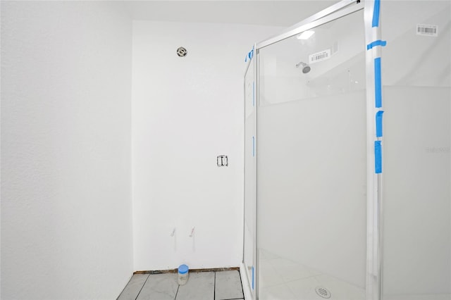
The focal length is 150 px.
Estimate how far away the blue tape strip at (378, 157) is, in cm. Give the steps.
Opposite edges: (377, 140), (378, 173)
Real size: about 13.5 cm
Apparent size = sqrt((378 - 377)^2 + (173 - 140)^2) = 33 px
Distance = focal length * real size / apparent size = 150 * 13.5 / 33 = 61.4 cm
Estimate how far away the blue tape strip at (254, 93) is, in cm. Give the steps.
Opposite edges: (253, 81), (253, 106)
Real size: about 16.6 cm
Apparent size = 106 - 81 = 25 px
Distance = focal length * real size / apparent size = 150 * 16.6 / 25 = 99.6 cm
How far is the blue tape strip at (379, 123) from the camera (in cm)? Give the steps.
Opposite edges: (379, 110), (378, 137)
Real size: about 10.7 cm
Apparent size = sqrt((379 - 378)^2 + (137 - 110)^2) = 27 px
Distance = focal length * real size / apparent size = 150 * 10.7 / 27 = 59.4 cm
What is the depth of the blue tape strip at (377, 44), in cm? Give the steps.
Opposite edges: (366, 46), (386, 42)
Real size: about 8.3 cm
Apparent size = sqrt((386 - 366)^2 + (46 - 42)^2) = 20 px
Distance = focal length * real size / apparent size = 150 * 8.3 / 20 = 62.2 cm
